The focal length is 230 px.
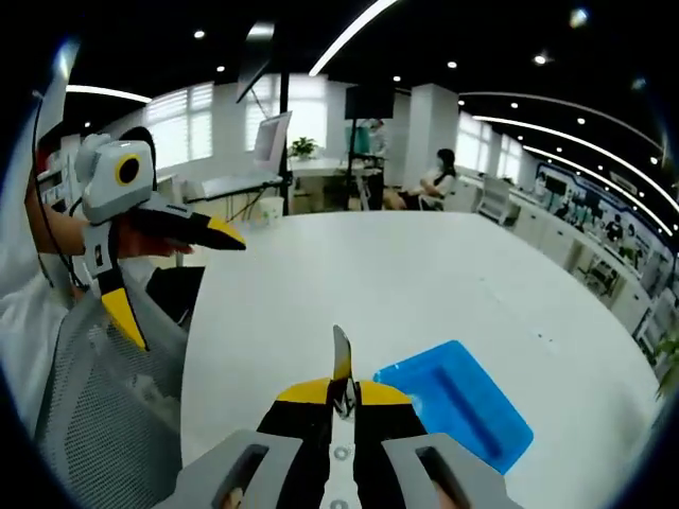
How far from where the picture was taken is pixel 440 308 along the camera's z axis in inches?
14.60

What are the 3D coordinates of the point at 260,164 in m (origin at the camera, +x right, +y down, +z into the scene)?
(-0.320, -0.414, 0.767)

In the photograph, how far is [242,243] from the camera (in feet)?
0.70

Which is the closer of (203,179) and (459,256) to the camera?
(459,256)

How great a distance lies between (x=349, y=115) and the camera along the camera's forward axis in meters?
1.58

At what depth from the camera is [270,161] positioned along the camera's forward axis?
0.70 m

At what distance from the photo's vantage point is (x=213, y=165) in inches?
131.25

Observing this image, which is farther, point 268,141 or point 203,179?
point 203,179

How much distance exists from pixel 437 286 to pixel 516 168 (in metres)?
6.64

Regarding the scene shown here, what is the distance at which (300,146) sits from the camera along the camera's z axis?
105.60 inches

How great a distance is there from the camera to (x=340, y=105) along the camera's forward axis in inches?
133.99

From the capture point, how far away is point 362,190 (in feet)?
7.30

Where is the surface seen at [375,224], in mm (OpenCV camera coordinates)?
(102, -146, 691)

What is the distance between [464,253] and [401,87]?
4566 mm

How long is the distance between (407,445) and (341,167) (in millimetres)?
2233

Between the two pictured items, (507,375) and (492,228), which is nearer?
(507,375)

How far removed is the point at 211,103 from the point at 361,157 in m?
3.43

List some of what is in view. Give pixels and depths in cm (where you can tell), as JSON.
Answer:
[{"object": "container", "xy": [466, 409], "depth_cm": 20.3}, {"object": "tweezers", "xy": [341, 360]}]
